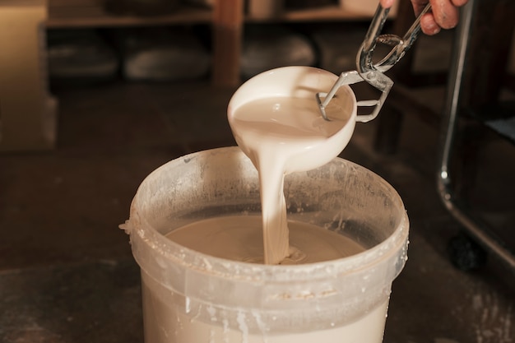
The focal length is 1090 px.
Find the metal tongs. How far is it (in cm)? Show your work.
Location: (373, 68)
Opposite edges: (329, 119), (428, 3)
Apparent size = √((428 − 329)² + (119 − 3)²) = 153 px
Physical size ≈ 16.0 cm
Distance = focal length × physical size ÷ apparent size = 1090 × 16.0 ÷ 153 = 114.0 cm
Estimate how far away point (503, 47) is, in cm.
169.9
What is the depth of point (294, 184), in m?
1.30
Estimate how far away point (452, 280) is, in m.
1.53
